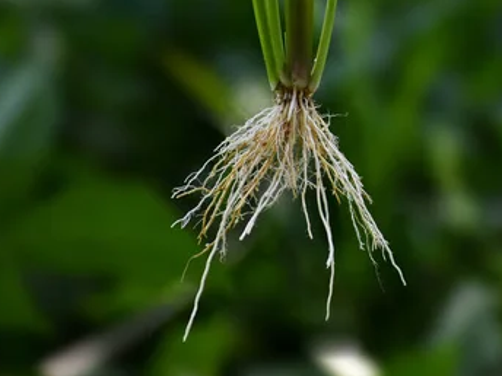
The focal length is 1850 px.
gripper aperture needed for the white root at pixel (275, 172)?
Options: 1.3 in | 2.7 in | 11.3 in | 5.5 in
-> 2.7 in
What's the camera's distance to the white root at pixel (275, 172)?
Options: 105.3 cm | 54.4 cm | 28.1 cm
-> 54.4 cm
